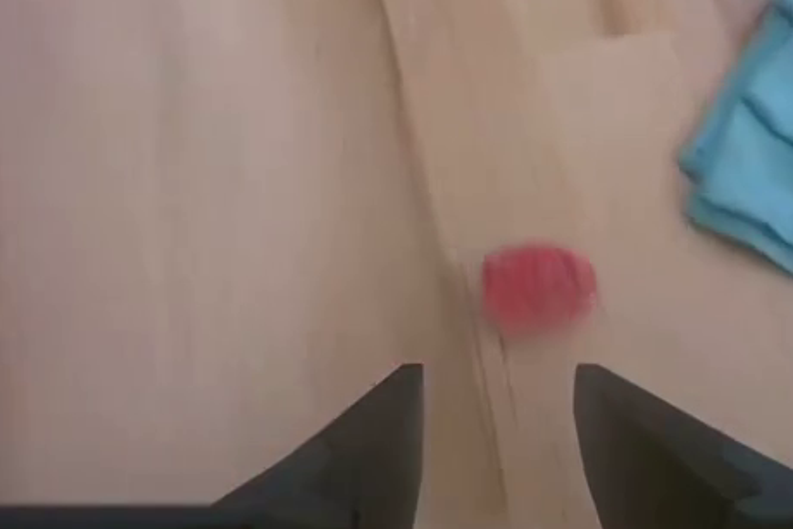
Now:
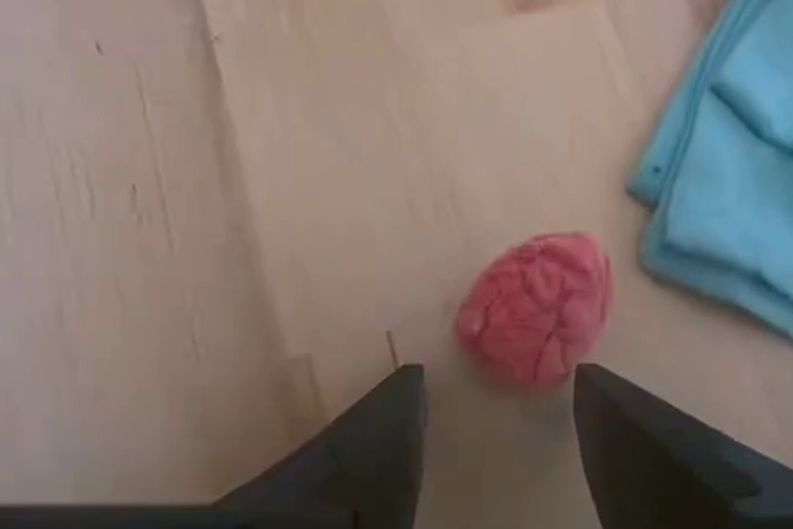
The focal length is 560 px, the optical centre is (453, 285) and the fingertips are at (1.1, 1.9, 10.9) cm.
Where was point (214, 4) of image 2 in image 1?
[395, 17]
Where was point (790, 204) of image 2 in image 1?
out of view
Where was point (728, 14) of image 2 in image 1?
[755, 45]
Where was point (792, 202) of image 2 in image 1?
out of view
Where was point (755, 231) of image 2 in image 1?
[767, 197]
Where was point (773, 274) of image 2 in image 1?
[778, 227]
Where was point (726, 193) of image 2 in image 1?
[748, 170]
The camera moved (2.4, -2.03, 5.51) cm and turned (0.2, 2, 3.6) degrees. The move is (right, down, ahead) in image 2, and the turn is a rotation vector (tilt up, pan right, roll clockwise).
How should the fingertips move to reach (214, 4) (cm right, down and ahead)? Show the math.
In image 1: (395, 17)
Lens distortion: small
Without the rotation = (395, 17) rotated by (-0.2, -2, -3.6) degrees = (359, 23)
Disparity in x = 359 − 214 = 145 px
Pixels from centre = 359 − 453 = -94 px
Depth = (focal length × move right − pixels from centre × move ahead) ÷ disparity = (560 × 2.4 − (-94) × 5.51) ÷ 145 = (1344 − (-517.94)) ÷ 145 = 1861.94 ÷ 145 = 12.8 cm
Right of the camera = (x − centre x) × depth ÷ focal length = (214 − 453) × 12.8 ÷ 560 = -5.5 cm
Down from the camera = (y − centre y) × depth ÷ focal length = (4 − 285) × 12.8 ÷ 560 = -6.4 cm
From the fingertips = (right, down, depth) − fingertips = (-5.5, -6.4, 12.8) − (1.1, 1.9, 10.9) = (-6.6, -8.3, 1.9) cm
Between the fingers? no
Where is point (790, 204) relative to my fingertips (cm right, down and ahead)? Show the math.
In image 1: out of view, so can't triangulate
Depth ≈ 11.8 cm
Right of the camera = (x − centre x) × depth ÷ focal length = (790 − 453) × 11.8 ÷ 560 = 7.1 cm
Down from the camera = (y − centre y) × depth ÷ focal length = (204 − 285) × 11.8 ÷ 560 = -1.7 cm
From the fingertips = (right, down, depth) − fingertips = (7.1, -1.7, 11.8) − (1.1, 1.9, 10.9) = (6.0, -3.6, 0.9) cm
Between the fingers? no
